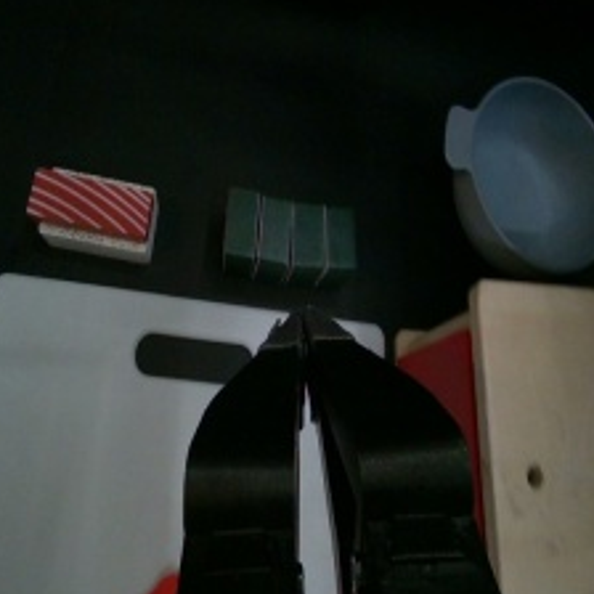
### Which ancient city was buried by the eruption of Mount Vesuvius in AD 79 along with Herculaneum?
Pompeii

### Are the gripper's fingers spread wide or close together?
Their tips are close together.

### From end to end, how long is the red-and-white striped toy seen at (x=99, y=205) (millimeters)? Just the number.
80

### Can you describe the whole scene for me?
A dark gripper points over a white board with a slot-shaped handle hole, resting on a black surface. Beyond the board are a small red-and-white striped block and a dark green block with pale lines across it. On the right are a blue-grey bowl and a light wooden object with a hole in it, next to something red.

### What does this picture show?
It shows a dimly lit view past a dark gripper of a white board, two small toy-like blocks, a bowl and a wooden object on a black surface.

